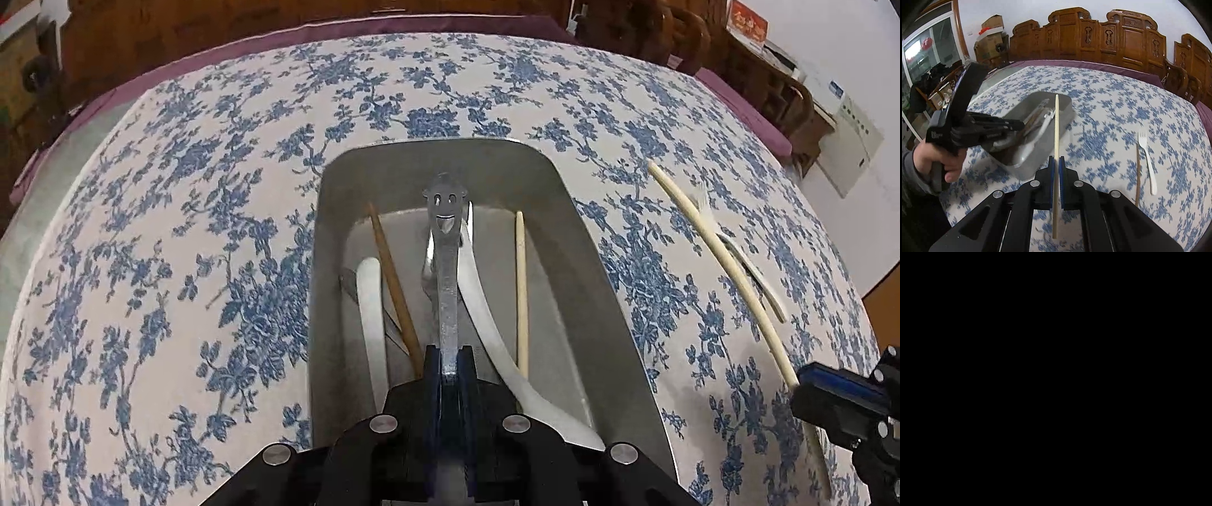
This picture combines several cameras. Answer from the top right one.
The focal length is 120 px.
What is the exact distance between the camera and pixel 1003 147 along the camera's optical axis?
0.215 metres

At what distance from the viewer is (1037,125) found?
295 millimetres

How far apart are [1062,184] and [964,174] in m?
0.271

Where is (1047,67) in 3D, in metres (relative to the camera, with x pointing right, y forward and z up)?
(-0.052, 0.644, 0.381)

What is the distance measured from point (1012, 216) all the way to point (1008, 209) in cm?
2.0

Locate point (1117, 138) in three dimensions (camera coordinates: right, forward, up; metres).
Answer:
(0.133, 0.235, -0.017)

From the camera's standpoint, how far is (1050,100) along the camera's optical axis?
0.316 metres

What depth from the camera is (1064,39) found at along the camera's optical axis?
105.8 centimetres

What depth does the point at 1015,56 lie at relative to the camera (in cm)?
154.4

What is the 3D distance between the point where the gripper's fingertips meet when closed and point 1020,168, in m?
0.072

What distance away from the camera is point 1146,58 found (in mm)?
707

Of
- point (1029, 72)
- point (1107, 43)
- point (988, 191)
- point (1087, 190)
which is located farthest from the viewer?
point (1107, 43)

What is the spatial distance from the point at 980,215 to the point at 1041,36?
5.562ft

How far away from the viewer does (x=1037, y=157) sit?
7.69 inches

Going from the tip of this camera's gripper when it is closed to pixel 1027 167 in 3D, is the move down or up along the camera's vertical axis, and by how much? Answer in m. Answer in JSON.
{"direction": "down", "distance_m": 0.022}

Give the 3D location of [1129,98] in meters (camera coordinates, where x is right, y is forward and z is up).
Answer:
(0.243, 0.335, 0.108)

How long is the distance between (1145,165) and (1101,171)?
9.7 centimetres

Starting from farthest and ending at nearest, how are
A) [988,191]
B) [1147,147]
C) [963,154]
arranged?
[1147,147] → [988,191] → [963,154]

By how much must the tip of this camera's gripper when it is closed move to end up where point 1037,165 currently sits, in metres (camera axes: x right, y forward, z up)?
(-0.035, 0.074, -0.024)

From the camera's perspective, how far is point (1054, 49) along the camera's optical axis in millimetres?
1187

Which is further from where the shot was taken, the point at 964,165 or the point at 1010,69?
the point at 1010,69

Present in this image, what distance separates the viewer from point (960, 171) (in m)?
0.143

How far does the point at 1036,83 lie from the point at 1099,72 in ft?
1.018

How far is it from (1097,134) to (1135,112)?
6.11 inches

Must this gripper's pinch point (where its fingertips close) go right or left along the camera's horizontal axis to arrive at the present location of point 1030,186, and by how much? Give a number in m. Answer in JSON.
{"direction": "left", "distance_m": 0.019}

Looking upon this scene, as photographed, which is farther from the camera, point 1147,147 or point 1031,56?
point 1031,56

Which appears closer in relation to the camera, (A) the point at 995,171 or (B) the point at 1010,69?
(A) the point at 995,171
